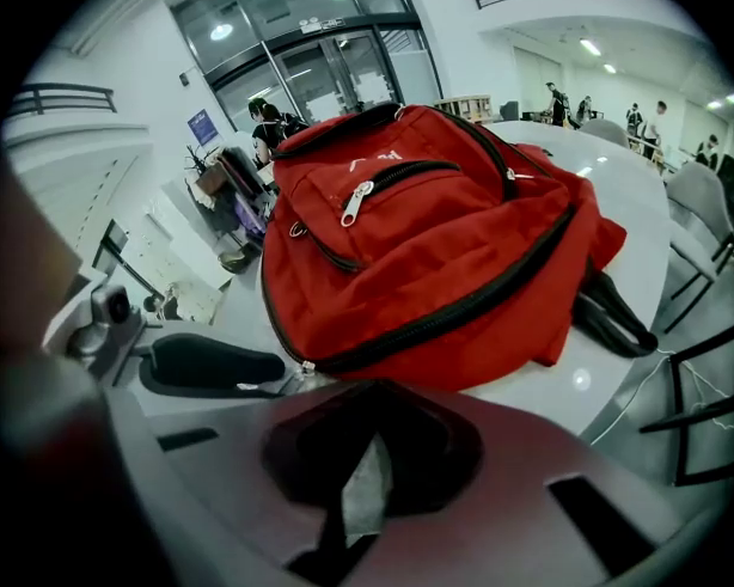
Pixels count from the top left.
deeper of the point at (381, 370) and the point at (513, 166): the point at (513, 166)
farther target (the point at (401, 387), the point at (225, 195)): the point at (225, 195)
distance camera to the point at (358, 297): 4.3 in
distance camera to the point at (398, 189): 5.3 in
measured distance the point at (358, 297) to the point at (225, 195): 103.6 in
